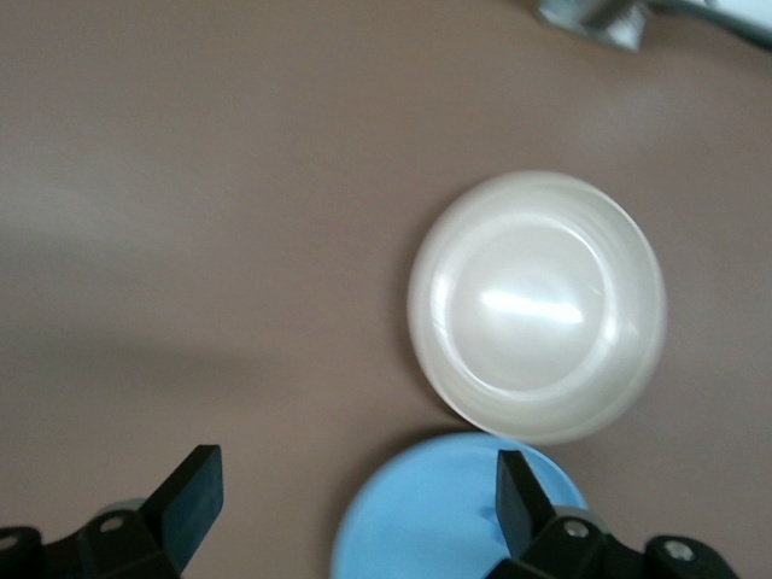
Lining up with the blue plate located at (422, 521) — what's the left/right and up/down move for the gripper?
(A) 0.035m left; 0.125m down
(B) 0.035m right; 0.125m down
(C) 0.035m right; 0.125m up
(D) 0.035m left; 0.125m up
Answer: (B) 0.035m right; 0.125m down
how far ahead of the gripper tips is the blue plate located at (422, 521) along its axis
(A) 0.046m
(B) 0.023m
(C) 0.177m
(D) 0.090m
Answer: (C) 0.177m
